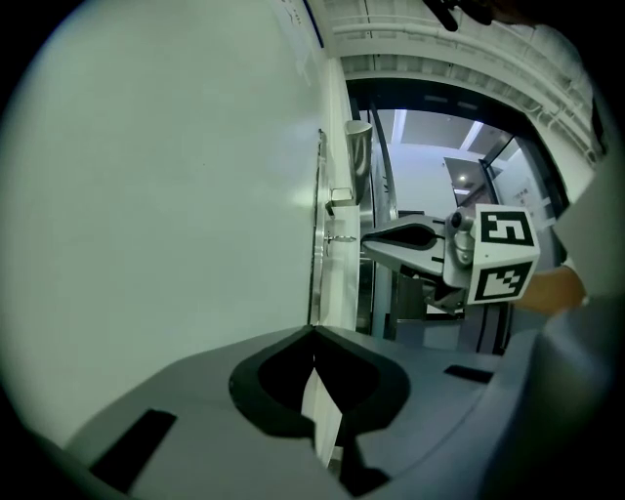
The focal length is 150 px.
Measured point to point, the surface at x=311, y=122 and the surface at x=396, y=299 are 24.3 inches apart.
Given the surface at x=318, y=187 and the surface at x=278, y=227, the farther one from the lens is the surface at x=318, y=187.
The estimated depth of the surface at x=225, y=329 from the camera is 2.5 inches.
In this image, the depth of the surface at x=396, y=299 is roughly 20.6 inches.
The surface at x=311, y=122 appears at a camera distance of 7.0 inches.
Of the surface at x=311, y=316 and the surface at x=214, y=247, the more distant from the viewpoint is the surface at x=311, y=316.
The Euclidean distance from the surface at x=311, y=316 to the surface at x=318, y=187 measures 6.9 inches.
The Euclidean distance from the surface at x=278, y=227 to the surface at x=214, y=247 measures 2.4 inches.
